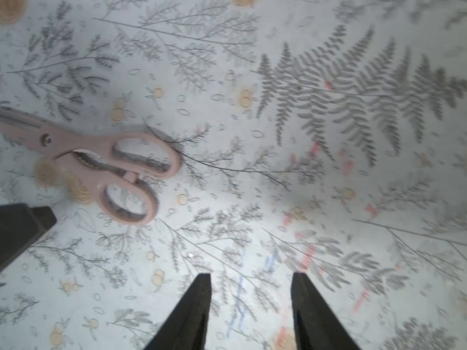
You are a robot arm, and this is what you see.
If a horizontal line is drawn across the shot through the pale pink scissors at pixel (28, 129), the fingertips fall below it.
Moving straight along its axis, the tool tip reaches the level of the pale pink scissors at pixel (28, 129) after 12.5 cm.
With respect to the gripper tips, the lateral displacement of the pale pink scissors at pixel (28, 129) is 21.4 cm to the left.
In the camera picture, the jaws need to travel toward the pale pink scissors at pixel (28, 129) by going up.
